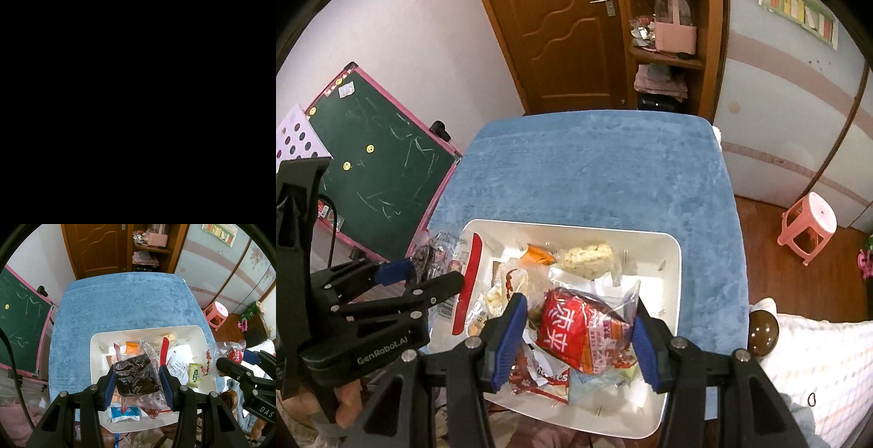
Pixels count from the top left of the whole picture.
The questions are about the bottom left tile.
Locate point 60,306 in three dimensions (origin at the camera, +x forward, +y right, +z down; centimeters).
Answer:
(38.4, -35.9, -16.3)

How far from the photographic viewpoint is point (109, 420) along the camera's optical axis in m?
0.225

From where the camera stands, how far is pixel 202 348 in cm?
28.0

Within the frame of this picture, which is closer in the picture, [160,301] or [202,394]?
[202,394]

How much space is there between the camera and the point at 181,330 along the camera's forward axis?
0.296 metres

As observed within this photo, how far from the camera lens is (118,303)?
1.313 ft

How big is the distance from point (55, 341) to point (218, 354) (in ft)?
1.535

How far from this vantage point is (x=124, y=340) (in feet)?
0.993

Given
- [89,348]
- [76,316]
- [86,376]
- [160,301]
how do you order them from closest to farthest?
[86,376]
[89,348]
[76,316]
[160,301]

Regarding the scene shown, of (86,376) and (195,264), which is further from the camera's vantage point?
(195,264)

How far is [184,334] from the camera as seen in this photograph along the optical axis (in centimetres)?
31.6

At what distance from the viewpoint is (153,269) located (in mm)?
1010

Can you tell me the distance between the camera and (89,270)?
124.9 centimetres

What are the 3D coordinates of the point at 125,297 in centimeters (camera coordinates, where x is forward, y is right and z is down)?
(41.3, -5.0, -17.8)

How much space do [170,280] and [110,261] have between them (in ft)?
3.963

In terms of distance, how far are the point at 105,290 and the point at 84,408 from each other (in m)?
0.475

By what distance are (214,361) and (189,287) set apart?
3.901 feet

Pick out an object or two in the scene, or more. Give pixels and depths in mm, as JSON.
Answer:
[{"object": "dark snack packet", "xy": [136, 377], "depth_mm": 98}, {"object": "white bin", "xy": [94, 361], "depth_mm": 245}]
